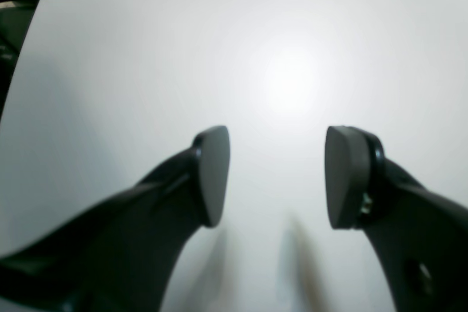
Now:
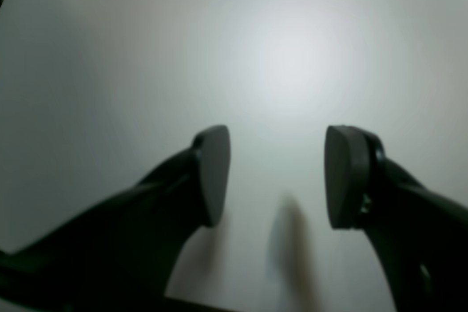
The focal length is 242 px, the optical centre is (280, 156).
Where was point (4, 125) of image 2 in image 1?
[28, 214]
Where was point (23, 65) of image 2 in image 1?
[41, 158]
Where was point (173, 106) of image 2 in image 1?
hidden
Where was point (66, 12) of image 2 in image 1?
[74, 107]
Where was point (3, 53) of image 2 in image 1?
[23, 149]
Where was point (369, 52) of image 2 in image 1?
[342, 112]
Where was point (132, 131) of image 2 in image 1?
hidden
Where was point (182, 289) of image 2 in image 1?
out of view
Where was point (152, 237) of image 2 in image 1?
on the gripper
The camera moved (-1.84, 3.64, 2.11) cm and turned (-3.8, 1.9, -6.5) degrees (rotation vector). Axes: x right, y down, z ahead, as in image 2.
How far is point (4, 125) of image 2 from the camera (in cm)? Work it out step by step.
In image 1: (28, 214)
Lens distortion: too large to triangulate
Depth ≈ 18.5 cm
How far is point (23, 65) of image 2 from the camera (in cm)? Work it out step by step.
In image 1: (41, 158)
Lens distortion: too large to triangulate
Depth ≈ 19.1 cm
